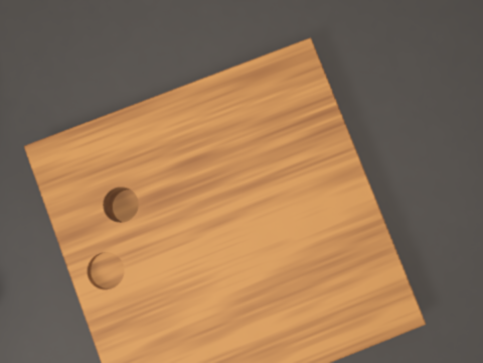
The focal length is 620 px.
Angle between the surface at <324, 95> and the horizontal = 0°
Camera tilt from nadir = 5°
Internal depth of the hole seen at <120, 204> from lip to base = 2 cm
